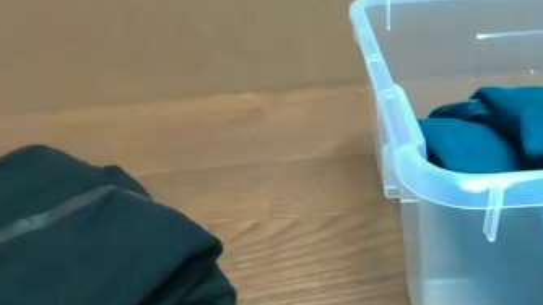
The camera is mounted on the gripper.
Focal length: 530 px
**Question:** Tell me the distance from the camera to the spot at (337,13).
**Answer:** approximately 58.4 cm

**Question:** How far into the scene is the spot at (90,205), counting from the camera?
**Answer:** approximately 36.2 cm

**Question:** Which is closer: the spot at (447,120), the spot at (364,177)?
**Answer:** the spot at (447,120)

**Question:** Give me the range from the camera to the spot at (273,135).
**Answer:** approximately 52.2 cm

